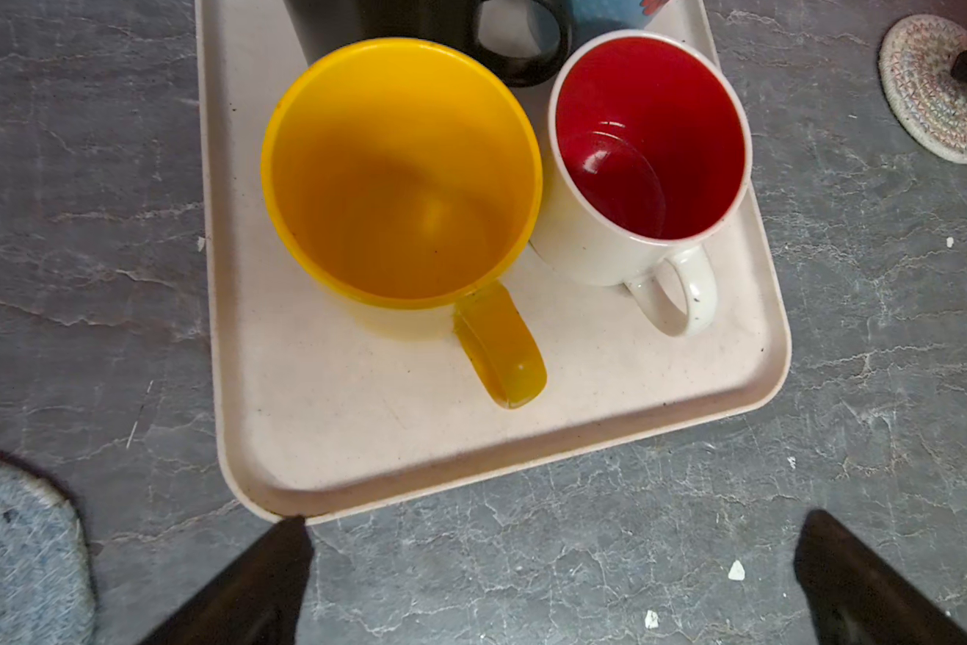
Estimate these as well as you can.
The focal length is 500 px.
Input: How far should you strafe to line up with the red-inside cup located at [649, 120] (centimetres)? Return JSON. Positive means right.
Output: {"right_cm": 5.0}
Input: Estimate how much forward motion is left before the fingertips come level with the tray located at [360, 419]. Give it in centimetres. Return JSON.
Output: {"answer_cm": 10.5}
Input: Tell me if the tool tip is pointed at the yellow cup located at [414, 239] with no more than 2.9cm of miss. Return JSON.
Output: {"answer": false}
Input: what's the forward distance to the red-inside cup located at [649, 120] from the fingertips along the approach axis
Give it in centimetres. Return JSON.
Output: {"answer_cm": 18.5}
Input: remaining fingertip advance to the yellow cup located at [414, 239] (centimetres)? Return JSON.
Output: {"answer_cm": 15.7}
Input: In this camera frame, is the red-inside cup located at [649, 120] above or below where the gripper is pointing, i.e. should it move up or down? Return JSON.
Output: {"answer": "up"}
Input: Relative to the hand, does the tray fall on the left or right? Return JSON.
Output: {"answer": "left"}
